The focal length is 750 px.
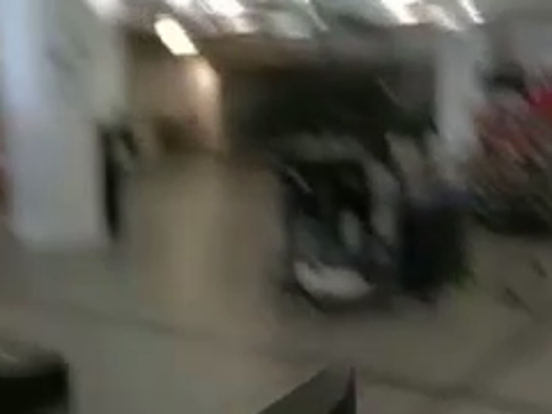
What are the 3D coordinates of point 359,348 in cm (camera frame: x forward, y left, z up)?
(376.5, -43.1, -72.3)

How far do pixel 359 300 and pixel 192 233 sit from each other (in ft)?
6.865

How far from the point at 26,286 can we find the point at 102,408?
2.074m

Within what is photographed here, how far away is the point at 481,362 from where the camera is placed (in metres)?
3.500

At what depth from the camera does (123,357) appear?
374.3cm

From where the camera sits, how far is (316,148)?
14.478 ft

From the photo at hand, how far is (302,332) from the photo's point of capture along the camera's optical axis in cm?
404.4

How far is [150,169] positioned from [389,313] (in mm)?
2875

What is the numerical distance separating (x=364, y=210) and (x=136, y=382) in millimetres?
1791

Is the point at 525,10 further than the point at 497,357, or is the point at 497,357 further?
the point at 525,10

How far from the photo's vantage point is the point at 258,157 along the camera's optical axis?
633.8 cm

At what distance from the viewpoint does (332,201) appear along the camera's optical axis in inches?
180.21

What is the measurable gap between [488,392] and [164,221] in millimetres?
3897

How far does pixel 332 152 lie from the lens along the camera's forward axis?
441.8 cm

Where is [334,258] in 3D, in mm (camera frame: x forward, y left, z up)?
(4611, -371, -321)

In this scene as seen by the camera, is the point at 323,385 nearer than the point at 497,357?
Yes

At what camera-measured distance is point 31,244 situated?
597.1 cm

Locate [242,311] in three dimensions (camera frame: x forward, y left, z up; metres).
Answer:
(4.443, 0.179, -0.616)

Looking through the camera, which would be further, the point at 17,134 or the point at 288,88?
the point at 17,134

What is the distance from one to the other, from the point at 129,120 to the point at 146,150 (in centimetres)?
26.3

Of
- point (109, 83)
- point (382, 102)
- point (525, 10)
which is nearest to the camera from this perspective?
point (382, 102)

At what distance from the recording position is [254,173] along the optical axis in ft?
20.860

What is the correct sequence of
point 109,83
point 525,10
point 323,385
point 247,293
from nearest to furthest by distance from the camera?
point 323,385 → point 247,293 → point 525,10 → point 109,83
